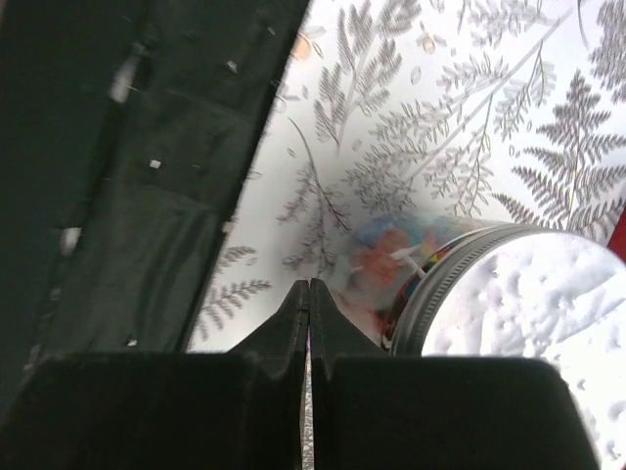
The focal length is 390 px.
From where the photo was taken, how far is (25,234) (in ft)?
0.577

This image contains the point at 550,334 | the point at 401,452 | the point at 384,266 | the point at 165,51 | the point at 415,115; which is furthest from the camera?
the point at 415,115

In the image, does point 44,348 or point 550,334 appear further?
point 44,348

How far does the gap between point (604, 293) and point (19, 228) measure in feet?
0.756

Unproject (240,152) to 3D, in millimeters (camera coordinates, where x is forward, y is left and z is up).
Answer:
(188, 36, 42)

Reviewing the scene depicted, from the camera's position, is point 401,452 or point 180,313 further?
point 180,313

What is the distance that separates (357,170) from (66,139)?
13.8 centimetres

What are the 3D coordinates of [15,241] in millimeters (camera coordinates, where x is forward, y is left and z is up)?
(175, 138, -1)

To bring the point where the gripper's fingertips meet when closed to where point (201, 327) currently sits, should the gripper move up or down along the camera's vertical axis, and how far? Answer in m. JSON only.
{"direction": "down", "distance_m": 0.026}

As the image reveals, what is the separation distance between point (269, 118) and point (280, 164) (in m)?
0.022

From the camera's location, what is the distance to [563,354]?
0.108 metres

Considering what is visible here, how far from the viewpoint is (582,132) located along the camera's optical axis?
0.216 meters

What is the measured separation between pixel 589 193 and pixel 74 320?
287mm

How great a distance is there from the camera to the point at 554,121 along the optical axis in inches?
8.36

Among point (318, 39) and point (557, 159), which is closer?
point (318, 39)

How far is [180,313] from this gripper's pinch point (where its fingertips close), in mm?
81

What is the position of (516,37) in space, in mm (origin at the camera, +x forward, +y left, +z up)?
(203, -109, 107)

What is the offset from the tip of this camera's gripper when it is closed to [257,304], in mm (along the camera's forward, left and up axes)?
(49, 27, -14)

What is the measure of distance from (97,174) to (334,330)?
14.5 centimetres

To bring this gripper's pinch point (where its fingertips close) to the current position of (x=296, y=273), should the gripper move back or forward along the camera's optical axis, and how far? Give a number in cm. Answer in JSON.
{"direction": "forward", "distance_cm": 5.0}

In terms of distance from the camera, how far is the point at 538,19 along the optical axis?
8.00 inches

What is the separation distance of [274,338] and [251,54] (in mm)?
147

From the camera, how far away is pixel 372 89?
0.194 metres

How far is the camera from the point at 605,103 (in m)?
0.216

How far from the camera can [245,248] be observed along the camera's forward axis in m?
0.194

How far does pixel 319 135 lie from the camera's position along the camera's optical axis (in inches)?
7.57

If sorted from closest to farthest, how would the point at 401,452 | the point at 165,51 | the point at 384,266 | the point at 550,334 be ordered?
the point at 401,452 < the point at 550,334 < the point at 384,266 < the point at 165,51
